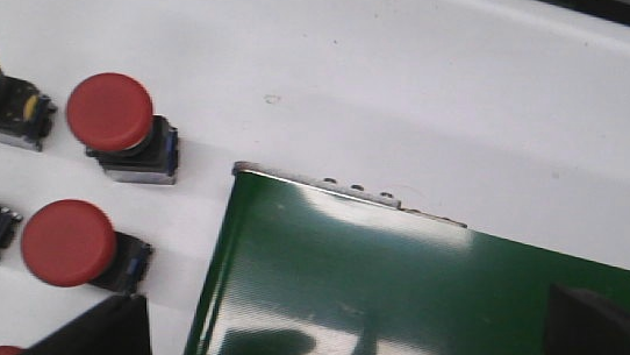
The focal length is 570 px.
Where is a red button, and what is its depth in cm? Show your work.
Location: (70, 235)
Opposite edges: (68, 200), (68, 285)
Span in pixels = 285 - 200 = 85 px
Real span ≈ 3.6 cm
Depth = focal length * real span / span in pixels = 570 * 3.6 / 85 = 24.1 cm
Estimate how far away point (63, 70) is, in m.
0.337
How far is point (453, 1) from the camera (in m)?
0.379
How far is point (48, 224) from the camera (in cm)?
24.5
